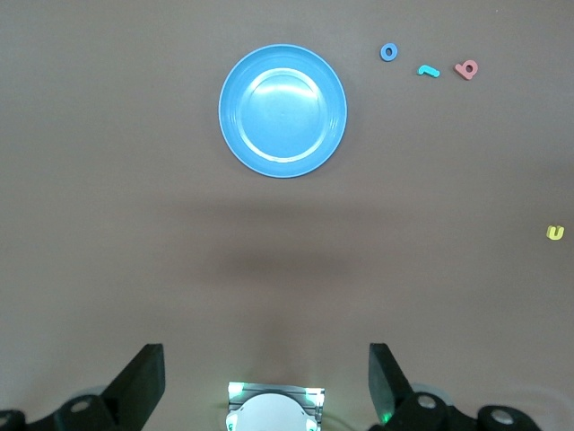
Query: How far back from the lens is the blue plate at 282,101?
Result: It's about 55 centimetres away.
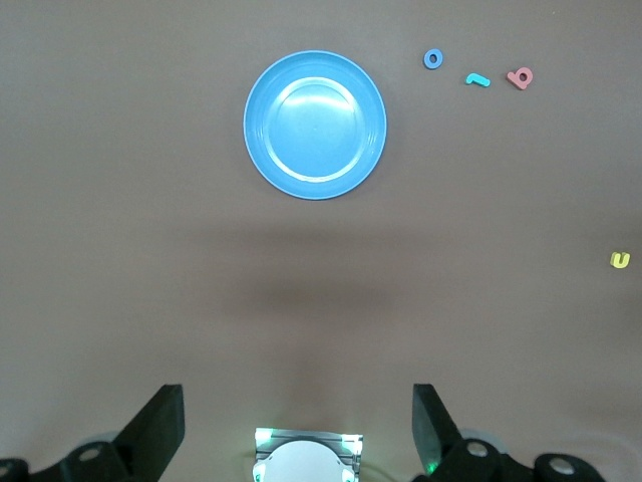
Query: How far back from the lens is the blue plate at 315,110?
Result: It's about 55 centimetres away.
